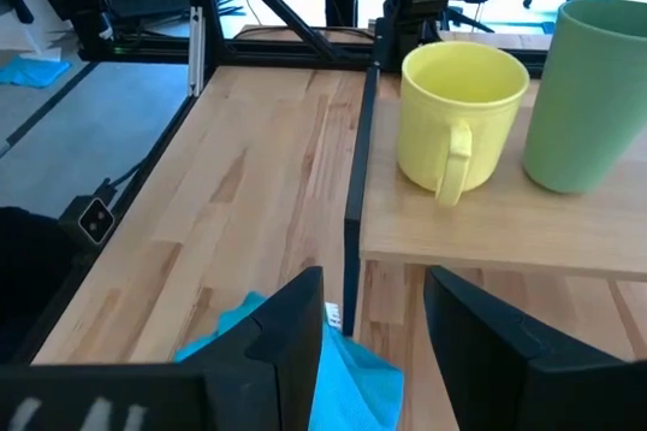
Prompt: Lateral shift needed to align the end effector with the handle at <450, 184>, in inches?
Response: right: 2.4 inches

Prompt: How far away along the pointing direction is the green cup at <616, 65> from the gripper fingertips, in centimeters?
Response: roughly 15.3 centimeters

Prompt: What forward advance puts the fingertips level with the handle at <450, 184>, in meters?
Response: roughly 0.152 meters

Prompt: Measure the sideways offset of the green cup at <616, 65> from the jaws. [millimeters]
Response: right: 153 millimeters

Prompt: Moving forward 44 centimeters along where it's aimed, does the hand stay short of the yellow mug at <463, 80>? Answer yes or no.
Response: no

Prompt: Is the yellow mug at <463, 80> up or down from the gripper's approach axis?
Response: up

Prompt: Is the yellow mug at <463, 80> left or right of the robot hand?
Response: right

